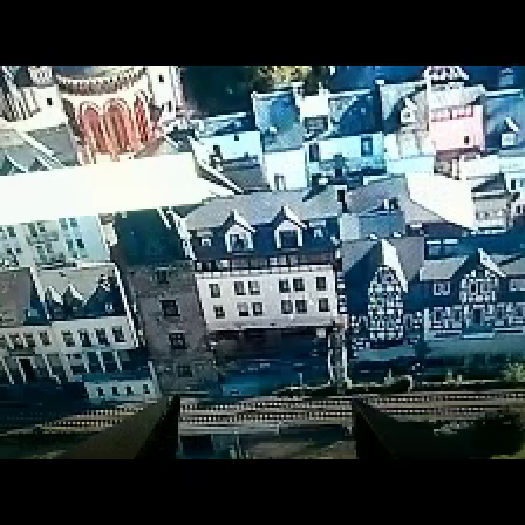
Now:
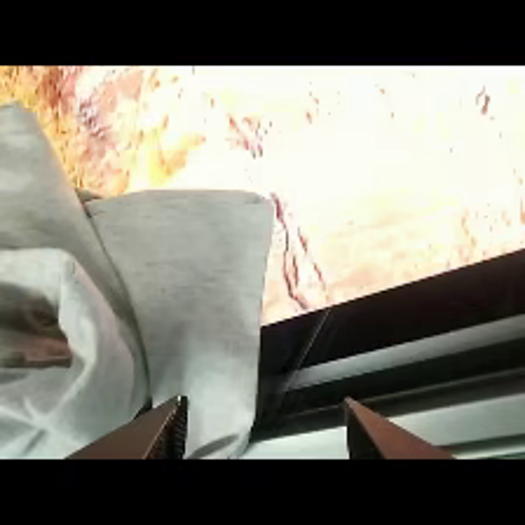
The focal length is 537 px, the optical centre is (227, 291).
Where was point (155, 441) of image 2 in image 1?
on the gripper
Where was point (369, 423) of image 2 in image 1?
on the gripper
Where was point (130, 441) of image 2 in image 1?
on the gripper
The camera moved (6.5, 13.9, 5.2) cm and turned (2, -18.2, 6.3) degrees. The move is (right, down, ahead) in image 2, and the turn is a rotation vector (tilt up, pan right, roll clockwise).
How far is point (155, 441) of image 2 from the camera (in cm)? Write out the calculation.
Match in image 1: it moves with the camera, so can't triangulate
Estimated depth ≈ 15.5 cm
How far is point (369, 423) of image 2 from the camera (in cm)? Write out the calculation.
Match in image 1: it moves with the camera, so can't triangulate
Estimated depth ≈ 16.5 cm
